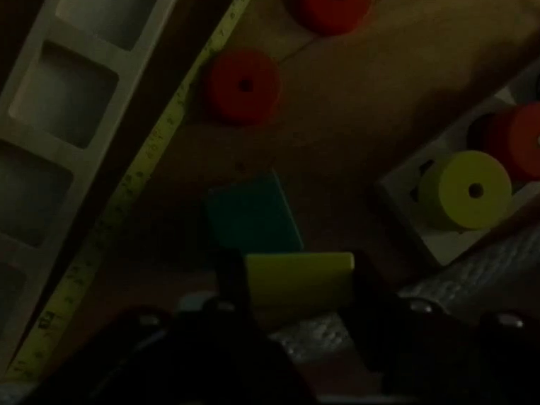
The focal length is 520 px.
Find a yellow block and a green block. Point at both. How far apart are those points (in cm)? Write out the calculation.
Yellow block: at (301, 280), depth ≈ 15.2 cm
Green block: at (248, 212), depth ≈ 20.0 cm
Gap across the image ≈ 2.3 cm
Depth gap = 20.0 − 15.2 = 4.8 cm
Straight-line distance = √(gap across the image² + depth gap²) = √(2.3² + 4.8²) = 5.3 cm
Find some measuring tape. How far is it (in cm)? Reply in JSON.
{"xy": [37, 348], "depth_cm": 24.9}
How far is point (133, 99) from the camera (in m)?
0.257
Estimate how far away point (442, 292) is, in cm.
25.7
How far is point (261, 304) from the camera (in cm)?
15.4
